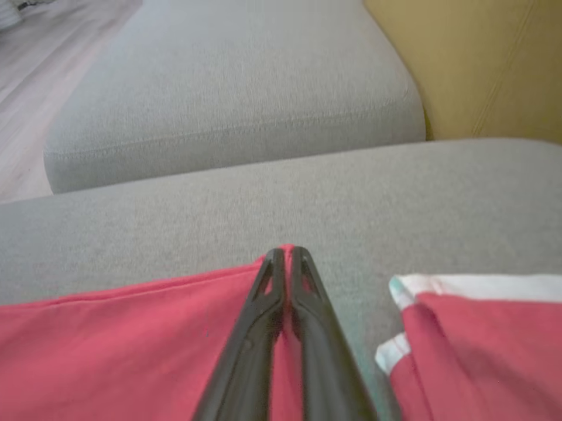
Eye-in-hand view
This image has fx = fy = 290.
Report the depth value at the surface at <293, 18>.
About 0.505 m.
Please give distance of the surface at <269, 207> from the surface at <293, 18>.
0.432 m or so.
Does the surface at <178, 366> lie beyond 0.2 m of the camera? (yes/no)
No
Which is farther out, the surface at <269, 207> or the surface at <227, 110>?
Looks like the surface at <227, 110>.
